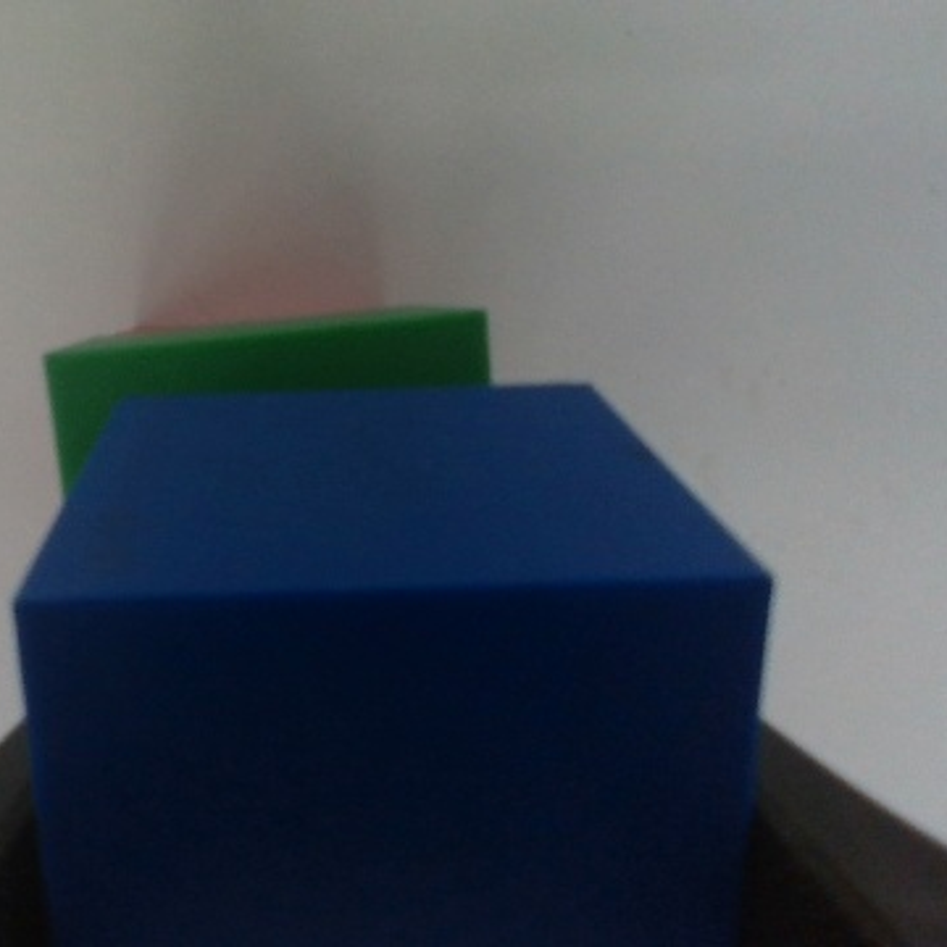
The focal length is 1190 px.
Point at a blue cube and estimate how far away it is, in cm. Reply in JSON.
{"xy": [388, 661], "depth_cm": 9.1}
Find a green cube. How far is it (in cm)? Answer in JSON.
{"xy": [272, 372], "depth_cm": 15.0}
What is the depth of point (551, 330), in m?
0.231
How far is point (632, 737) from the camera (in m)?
0.093
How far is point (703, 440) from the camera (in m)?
0.235
